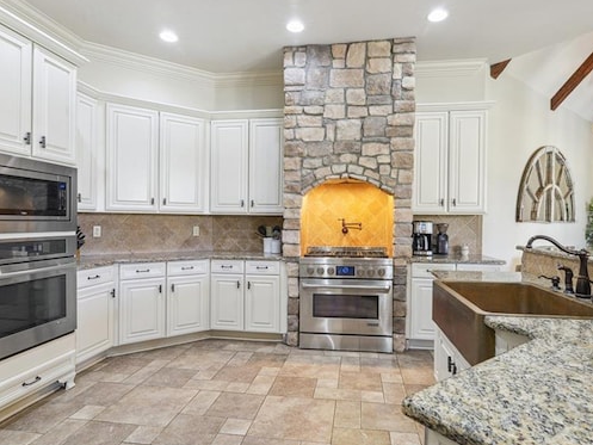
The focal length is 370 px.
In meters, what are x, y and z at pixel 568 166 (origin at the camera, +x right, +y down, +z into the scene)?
(4.55, -0.94, 6.01)

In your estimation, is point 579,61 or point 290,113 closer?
point 290,113

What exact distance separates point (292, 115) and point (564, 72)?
14.3 ft

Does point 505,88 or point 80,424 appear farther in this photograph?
point 505,88

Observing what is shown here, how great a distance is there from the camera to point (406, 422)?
2371mm

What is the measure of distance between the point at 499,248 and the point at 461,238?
88cm

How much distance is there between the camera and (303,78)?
3818 millimetres

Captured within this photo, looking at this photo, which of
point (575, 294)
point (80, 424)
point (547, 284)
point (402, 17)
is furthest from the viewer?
point (402, 17)

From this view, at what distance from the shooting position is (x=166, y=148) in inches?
160

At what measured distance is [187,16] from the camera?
327 cm

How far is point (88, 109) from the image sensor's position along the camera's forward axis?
360 cm

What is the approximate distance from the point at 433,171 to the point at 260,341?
2.67 meters

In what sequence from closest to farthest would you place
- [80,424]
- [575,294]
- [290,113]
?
[575,294] < [80,424] < [290,113]

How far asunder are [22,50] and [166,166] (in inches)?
70.0

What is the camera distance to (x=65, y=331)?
2778mm

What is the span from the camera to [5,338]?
2307mm

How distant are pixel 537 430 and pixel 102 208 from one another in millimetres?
3937

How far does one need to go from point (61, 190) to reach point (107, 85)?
1.77 meters

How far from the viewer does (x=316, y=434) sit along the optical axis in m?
2.26

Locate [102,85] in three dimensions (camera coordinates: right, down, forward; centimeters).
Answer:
(-206, -146, 392)

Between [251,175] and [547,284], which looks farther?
[251,175]

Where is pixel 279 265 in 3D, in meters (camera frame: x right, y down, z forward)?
(-0.18, 0.46, 3.91)

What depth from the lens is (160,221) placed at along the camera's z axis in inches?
171
